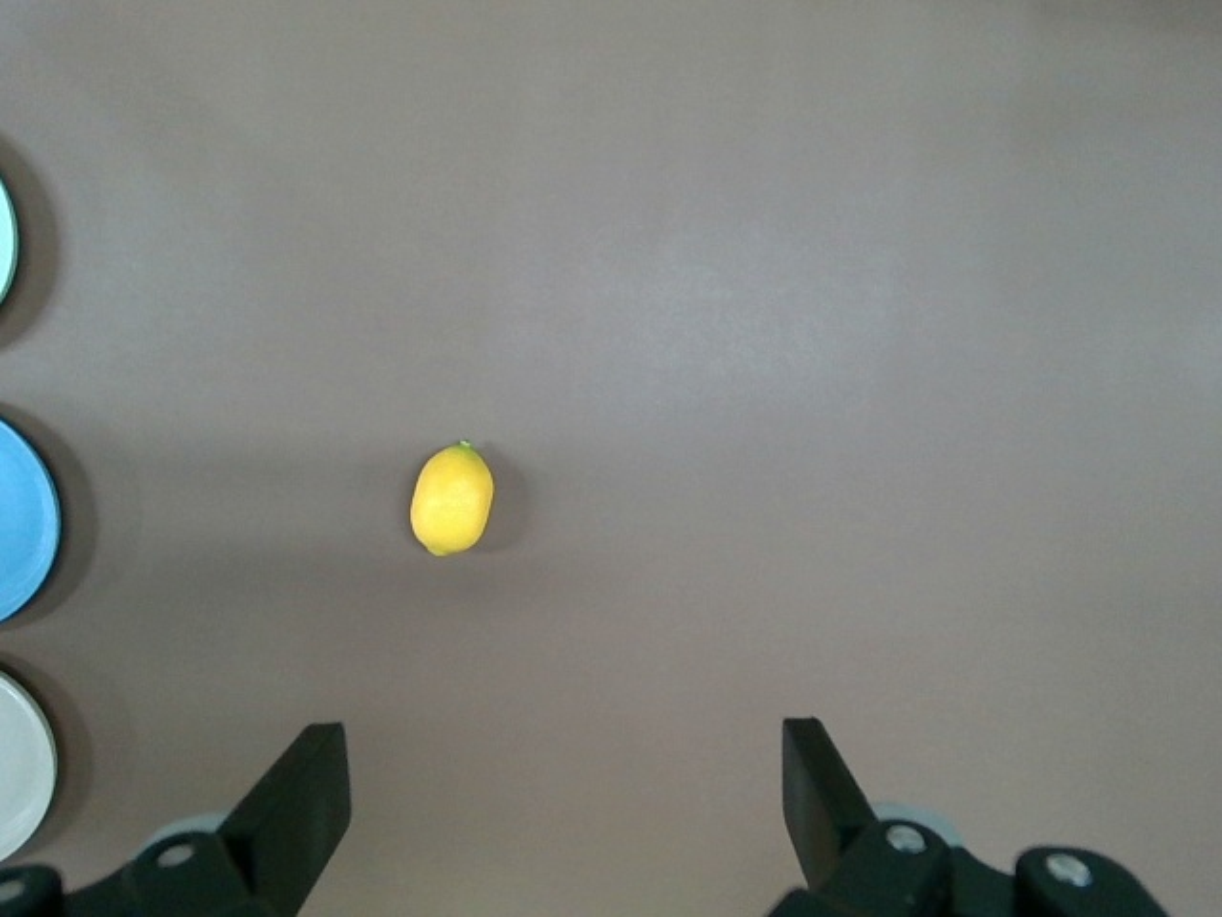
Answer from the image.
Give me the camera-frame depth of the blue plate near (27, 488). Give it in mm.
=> 603
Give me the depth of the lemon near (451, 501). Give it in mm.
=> 566
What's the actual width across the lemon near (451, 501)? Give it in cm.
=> 6.0
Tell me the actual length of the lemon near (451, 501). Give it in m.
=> 0.093
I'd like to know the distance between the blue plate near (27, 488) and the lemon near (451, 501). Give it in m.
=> 0.361
